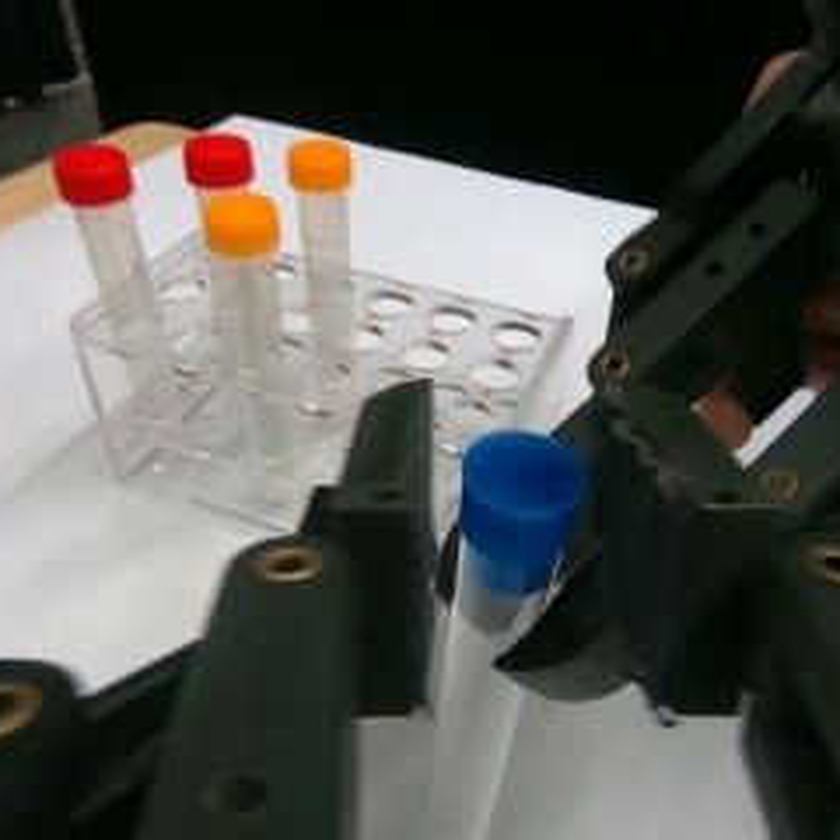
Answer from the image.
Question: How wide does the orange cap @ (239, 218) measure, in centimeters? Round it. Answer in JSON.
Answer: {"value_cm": 2}

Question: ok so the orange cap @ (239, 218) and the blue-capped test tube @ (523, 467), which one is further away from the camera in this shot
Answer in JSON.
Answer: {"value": "orange cap"}

